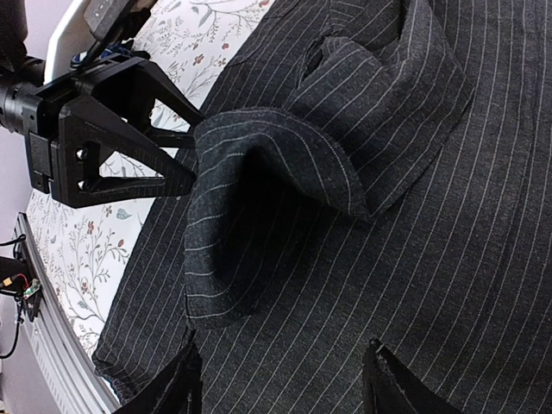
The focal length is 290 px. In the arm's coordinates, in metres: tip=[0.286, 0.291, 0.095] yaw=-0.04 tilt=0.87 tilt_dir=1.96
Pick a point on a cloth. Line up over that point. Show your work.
Cloth: pixel (412, 245)
Where the gripper would land: (341, 330)
Error right in the picture ≈ 0.046 m
Error up in the picture ≈ 0.046 m
Picture right, in the arm's axes = (cos(yaw), sin(yaw)) = (cos(-0.04), sin(-0.04)) = (0.999, -0.040)
Picture up, in the arm's axes = (-sin(yaw), cos(yaw)) = (0.040, 0.999)
Move = error right × picture right + error up × picture up = 0.046 × (0.999, -0.040) + 0.046 × (0.040, 0.999) = (0.048, 0.044) m
Target = tip + move = (0.286, 0.291) + (0.048, 0.044) = (0.334, 0.335) m
Length of the move = √(0.048² + 0.044²) = 0.065 m
Lined up already (within 0.02 m)? 0.065 ≥ 0.02, so no
